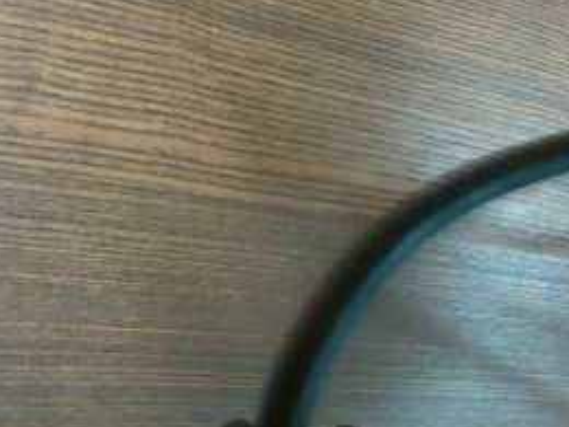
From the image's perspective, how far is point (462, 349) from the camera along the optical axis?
0.908 ft

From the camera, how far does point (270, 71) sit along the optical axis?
8.84 inches

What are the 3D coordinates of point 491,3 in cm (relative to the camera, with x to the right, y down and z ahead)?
(7.4, -7.5, 25.0)

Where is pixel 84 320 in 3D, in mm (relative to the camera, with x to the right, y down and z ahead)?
(-61, 33, 219)

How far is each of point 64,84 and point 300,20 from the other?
0.075 meters

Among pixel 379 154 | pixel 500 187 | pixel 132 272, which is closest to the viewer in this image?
pixel 132 272

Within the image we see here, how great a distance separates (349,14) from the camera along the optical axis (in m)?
0.231

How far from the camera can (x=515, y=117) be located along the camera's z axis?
26.4 centimetres

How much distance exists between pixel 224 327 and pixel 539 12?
161mm

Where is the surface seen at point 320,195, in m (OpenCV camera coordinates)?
(0.012, -0.006, 0.240)

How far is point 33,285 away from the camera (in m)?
0.211

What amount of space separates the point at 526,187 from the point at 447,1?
0.079m

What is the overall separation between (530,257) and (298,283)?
10.1 centimetres

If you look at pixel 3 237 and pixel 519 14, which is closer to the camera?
pixel 3 237

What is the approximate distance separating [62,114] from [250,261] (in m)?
0.075

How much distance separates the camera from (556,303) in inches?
11.45

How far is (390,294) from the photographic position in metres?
0.259

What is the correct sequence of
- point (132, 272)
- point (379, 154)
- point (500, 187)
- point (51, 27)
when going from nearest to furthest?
point (51, 27), point (132, 272), point (379, 154), point (500, 187)

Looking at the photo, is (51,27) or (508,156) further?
(508,156)

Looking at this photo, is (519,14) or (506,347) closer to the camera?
(519,14)

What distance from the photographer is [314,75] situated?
9.06 inches

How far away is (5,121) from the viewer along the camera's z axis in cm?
19.9

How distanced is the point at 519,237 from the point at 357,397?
0.089 m
